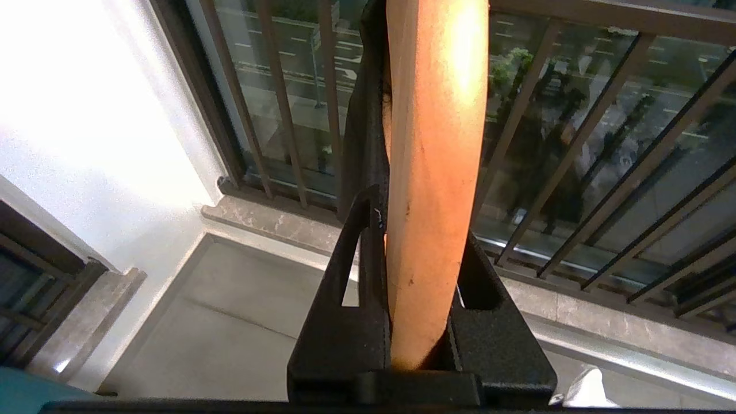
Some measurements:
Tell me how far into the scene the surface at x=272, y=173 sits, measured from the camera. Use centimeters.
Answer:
121.2 cm.
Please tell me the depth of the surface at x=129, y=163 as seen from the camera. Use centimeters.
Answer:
102.5 cm.
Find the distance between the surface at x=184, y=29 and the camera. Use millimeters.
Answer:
881 mm.
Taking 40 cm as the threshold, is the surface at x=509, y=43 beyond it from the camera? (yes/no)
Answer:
Yes.
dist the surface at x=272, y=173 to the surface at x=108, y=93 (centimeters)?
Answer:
47.5 cm.
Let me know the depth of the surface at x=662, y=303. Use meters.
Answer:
1.085 m.
